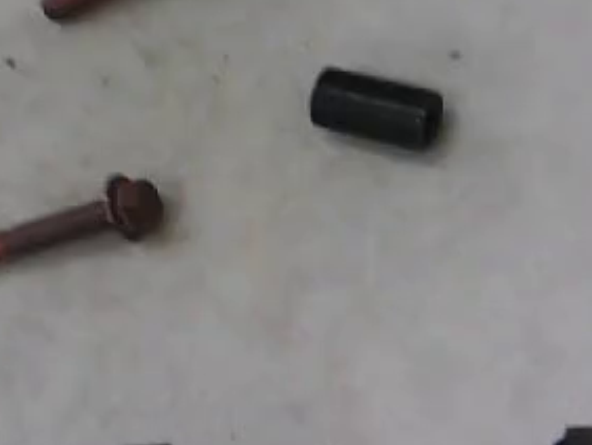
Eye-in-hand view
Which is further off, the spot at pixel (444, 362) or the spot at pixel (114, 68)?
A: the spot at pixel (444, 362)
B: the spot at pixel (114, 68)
B
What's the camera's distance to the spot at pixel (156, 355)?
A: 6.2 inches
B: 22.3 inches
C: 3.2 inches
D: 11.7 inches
D
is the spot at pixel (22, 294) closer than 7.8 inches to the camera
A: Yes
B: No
B
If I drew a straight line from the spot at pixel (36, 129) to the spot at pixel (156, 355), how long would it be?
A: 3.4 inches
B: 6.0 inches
A
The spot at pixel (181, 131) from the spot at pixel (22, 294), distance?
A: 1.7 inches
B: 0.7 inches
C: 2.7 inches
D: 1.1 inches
C
